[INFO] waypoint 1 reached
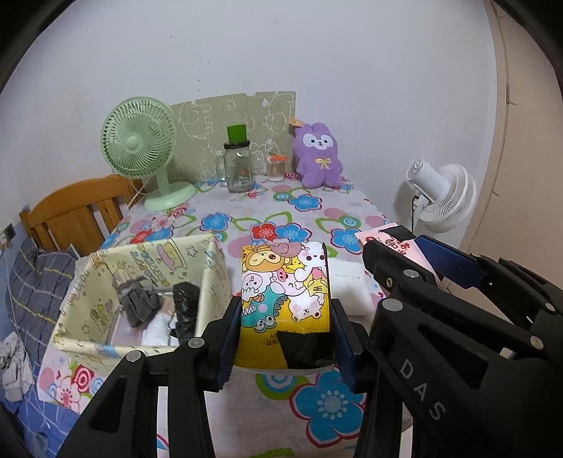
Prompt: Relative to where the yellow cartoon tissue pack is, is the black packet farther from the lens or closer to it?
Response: farther

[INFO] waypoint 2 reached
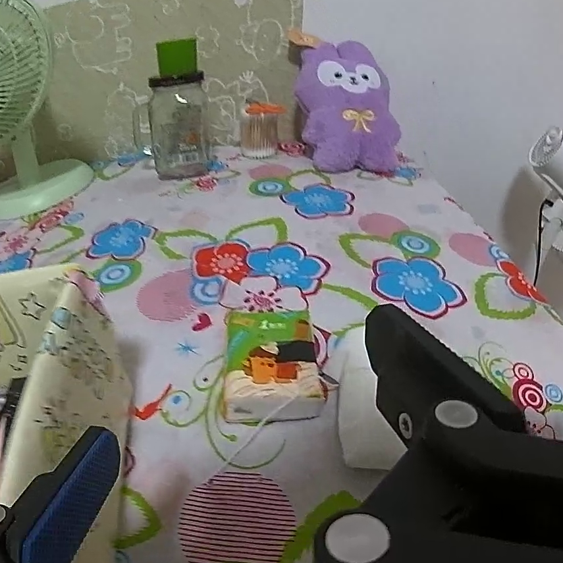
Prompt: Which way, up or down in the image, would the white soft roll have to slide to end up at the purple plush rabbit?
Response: up

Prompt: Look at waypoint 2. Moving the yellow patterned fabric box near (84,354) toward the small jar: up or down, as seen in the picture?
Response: up

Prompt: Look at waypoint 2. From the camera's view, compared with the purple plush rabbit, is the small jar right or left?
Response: left

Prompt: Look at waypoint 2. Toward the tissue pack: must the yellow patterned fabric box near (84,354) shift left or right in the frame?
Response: right

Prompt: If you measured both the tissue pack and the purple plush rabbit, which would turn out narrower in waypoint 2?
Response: the tissue pack

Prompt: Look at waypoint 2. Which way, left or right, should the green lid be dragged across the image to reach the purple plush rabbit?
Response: right

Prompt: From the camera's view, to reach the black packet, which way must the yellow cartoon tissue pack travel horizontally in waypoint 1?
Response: left

